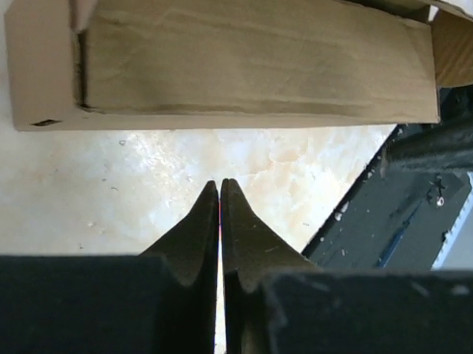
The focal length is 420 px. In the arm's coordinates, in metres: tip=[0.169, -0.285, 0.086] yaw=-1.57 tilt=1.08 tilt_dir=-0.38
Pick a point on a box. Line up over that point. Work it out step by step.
Box: at (188, 24)
Spot straight below the gripper: (137, 184)
Gap right in the picture ≈ -0.025 m (measured parallel to the ground, though from here the point appears right of the landing spot)
Gap up in the picture ≈ 0.050 m
Picture right, in the arm's axes = (cos(yaw), sin(yaw)) = (cos(-1.57), sin(-1.57)) = (0.001, -1.000)
Picture up, in the arm's axes = (-sin(yaw), cos(yaw)) = (1.000, 0.001)
Move = gap right × picture right + gap up × picture up = -0.025 × (0.001, -1.000) + 0.050 × (1.000, 0.001) = (0.050, 0.025) m
Goal = tip + move = (0.169, -0.285) + (0.050, 0.025) = (0.219, -0.260) m
Distance to move = √(0.050² + 0.025²) = 0.056 m
Lined up already (within 0.02 m)? 0.056 ≥ 0.02, so no
